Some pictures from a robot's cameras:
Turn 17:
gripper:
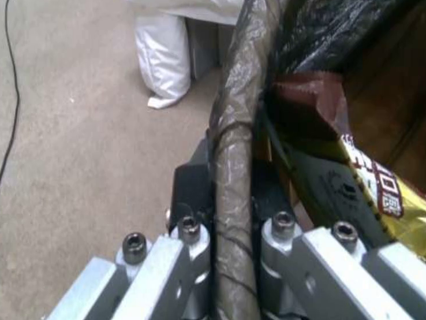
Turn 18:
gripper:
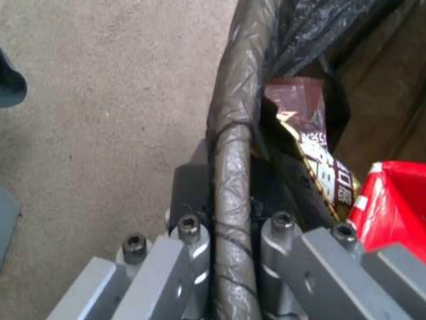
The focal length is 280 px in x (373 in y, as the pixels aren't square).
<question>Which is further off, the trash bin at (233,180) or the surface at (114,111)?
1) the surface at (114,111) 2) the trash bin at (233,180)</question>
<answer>1) the surface at (114,111)</answer>
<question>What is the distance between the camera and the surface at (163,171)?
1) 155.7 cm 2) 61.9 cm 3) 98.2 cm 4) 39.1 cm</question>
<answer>4) 39.1 cm</answer>
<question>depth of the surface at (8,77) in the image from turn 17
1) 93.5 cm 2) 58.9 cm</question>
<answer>1) 93.5 cm</answer>
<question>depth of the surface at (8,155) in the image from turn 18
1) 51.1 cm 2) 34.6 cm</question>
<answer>2) 34.6 cm</answer>
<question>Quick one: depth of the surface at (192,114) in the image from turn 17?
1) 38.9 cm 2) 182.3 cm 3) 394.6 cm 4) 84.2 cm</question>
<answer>4) 84.2 cm</answer>
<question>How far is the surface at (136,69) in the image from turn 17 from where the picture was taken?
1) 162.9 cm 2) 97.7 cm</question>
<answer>2) 97.7 cm</answer>
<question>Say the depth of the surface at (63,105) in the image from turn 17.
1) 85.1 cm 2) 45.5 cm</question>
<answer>1) 85.1 cm</answer>
